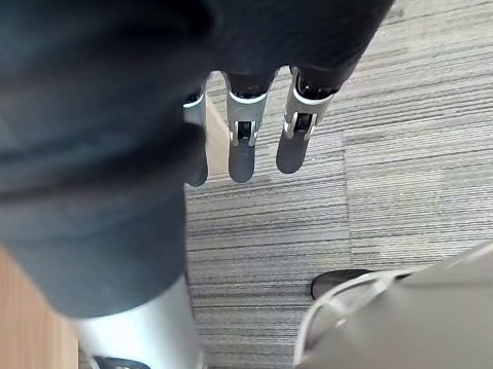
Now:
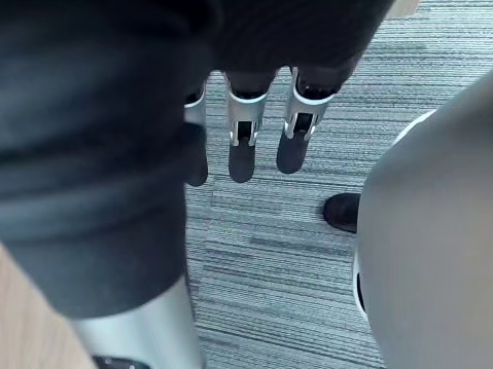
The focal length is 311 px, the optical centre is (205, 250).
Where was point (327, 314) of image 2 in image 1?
out of view
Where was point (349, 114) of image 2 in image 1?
[220, 244]
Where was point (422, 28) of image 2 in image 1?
[263, 163]
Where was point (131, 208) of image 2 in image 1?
on the gripper
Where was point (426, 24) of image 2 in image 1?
[266, 159]
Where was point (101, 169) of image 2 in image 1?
on the gripper
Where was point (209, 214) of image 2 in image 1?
hidden
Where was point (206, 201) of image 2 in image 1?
hidden
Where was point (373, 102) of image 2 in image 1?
[237, 231]
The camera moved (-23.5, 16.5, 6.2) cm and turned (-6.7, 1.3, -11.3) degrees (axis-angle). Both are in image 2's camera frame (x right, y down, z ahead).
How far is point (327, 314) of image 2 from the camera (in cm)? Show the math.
In image 1: out of view, so can't triangulate
Depth by eye ≈ 57.0 cm
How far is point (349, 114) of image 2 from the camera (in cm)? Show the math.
In image 1: (220, 244)
Lens distortion: small
With the camera's turn undone = (220, 244) rotated by (6.7, -1.3, 11.3) degrees = (218, 210)
Parallax in x = 218 - 349 = -131 px
Pixels from centre = 218 - 205 = 13 px
Depth = (focal length × move right - pixels from centre × move ahead) / parallax = (311 × (-23.5) - 13 × 6.2) / (-131) = (-7308.5 - 80.6) / (-131) = -7389.1 / (-131) = 56.4 cm
